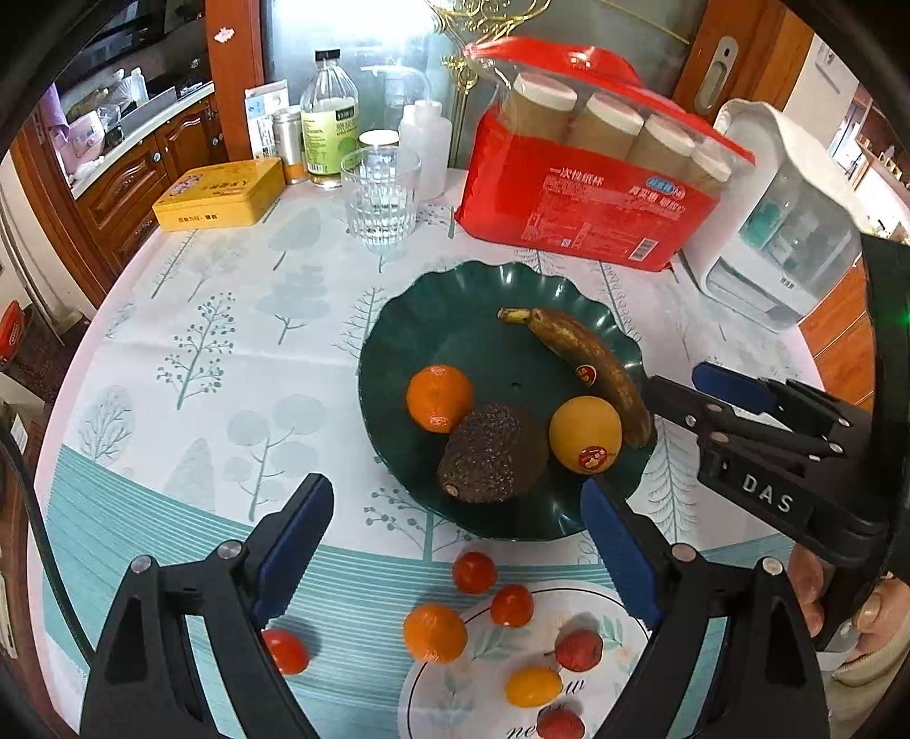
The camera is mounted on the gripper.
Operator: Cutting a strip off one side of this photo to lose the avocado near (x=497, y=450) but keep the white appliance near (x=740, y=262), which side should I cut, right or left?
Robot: Left.
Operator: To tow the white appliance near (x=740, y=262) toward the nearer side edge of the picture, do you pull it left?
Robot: No.
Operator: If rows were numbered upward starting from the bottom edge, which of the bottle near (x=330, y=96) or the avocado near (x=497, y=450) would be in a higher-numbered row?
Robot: The bottle.
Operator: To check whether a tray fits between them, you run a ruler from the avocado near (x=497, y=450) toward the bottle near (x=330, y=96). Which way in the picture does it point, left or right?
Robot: Left.
